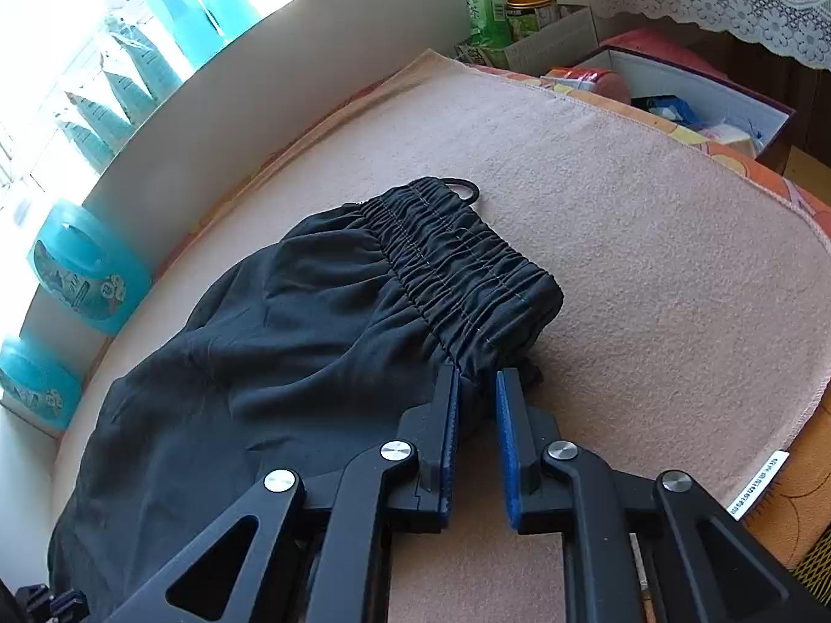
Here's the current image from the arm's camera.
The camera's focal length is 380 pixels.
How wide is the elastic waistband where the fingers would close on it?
4.9 centimeters.
